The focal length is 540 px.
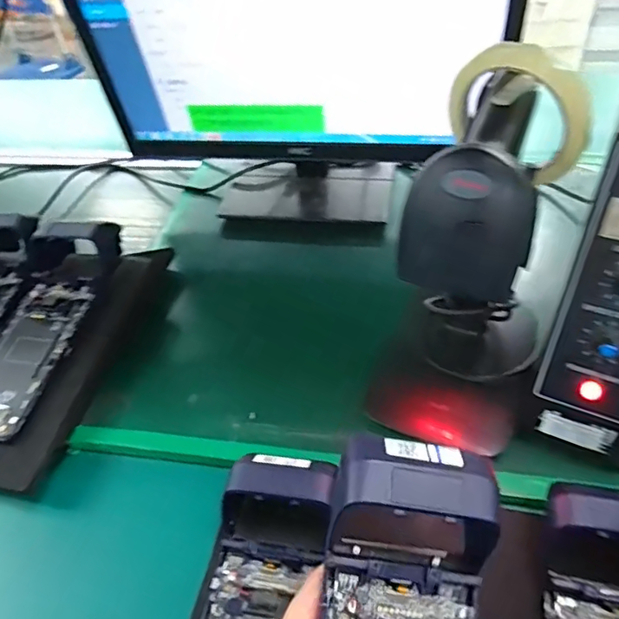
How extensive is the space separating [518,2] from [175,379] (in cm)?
45.2

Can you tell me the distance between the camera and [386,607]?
272 millimetres

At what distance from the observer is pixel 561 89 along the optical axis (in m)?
0.339

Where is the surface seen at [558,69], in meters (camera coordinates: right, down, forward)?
(0.154, -0.148, 0.333)

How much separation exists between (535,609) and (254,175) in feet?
1.896

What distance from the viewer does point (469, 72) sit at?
37.3cm

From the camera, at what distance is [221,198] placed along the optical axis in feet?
2.323

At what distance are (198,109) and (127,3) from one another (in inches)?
5.14

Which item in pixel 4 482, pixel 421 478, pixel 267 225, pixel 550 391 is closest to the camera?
pixel 421 478

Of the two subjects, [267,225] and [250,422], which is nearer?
[250,422]

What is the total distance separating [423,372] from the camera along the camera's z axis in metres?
0.469

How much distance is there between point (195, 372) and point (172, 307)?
0.089 metres

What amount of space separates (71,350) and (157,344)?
7.8 cm

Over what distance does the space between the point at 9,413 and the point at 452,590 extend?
14.61 inches

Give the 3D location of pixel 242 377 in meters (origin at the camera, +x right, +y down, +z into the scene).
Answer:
(-0.063, 0.064, 0.506)

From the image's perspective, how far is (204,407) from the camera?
479 mm

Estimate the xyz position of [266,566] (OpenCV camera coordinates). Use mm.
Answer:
(-29, 175, 367)

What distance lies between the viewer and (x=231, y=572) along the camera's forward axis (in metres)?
0.369

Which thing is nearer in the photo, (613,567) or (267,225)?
(613,567)

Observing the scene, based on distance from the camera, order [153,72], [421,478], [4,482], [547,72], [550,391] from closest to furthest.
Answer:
[421,478], [547,72], [550,391], [4,482], [153,72]

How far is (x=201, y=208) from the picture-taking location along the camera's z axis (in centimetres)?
70.5

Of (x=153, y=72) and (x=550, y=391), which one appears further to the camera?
(x=153, y=72)

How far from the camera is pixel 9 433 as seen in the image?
0.442 m
